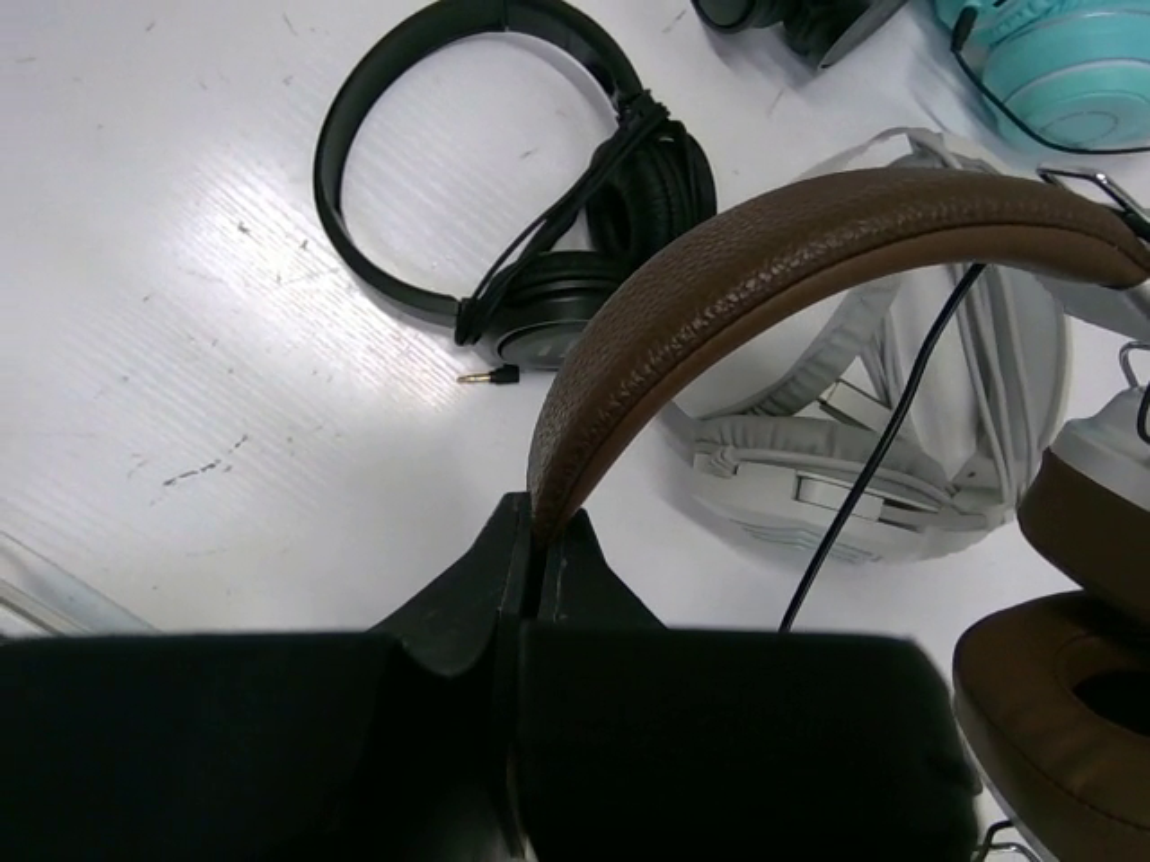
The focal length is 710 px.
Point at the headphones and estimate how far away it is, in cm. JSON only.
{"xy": [644, 189], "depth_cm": 28.0}
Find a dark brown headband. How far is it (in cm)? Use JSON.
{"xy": [816, 237], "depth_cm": 10.1}
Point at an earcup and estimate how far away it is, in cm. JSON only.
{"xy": [1052, 674], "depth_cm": 16.3}
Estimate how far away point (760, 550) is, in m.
0.363
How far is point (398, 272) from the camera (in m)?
0.319
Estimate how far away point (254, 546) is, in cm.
31.0
